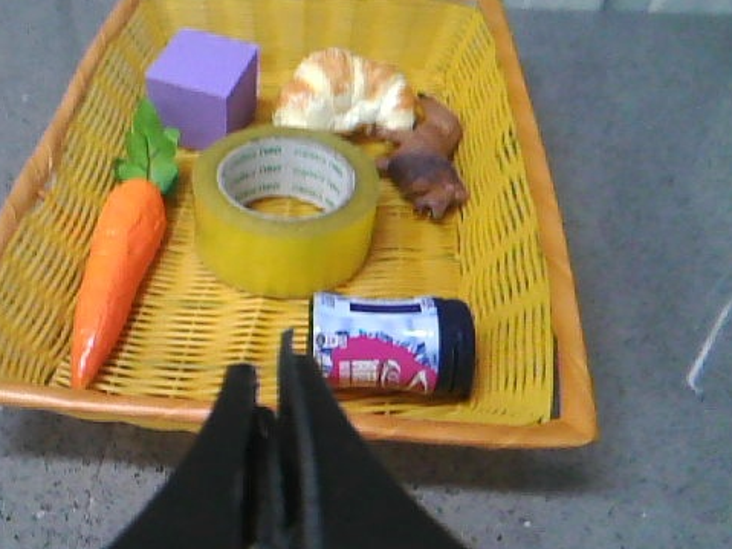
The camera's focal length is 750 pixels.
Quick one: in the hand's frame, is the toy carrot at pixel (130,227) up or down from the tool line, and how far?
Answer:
Down: 8.9 cm.
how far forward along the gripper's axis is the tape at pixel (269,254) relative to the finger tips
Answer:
27.7 cm.
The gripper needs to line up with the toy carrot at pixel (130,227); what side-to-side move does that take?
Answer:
Left: 8.0 cm.
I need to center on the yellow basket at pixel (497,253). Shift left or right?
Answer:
Right.
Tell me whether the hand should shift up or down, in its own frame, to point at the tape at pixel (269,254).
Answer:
Down.
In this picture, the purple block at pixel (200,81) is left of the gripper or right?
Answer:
Left.
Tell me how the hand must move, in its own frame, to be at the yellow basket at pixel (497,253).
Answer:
Right: 12.7 cm; down: 9.8 cm; forward: 28.9 cm.
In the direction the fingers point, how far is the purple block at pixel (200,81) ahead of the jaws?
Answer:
39.7 cm.
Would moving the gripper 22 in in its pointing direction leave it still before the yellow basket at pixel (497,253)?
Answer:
No.
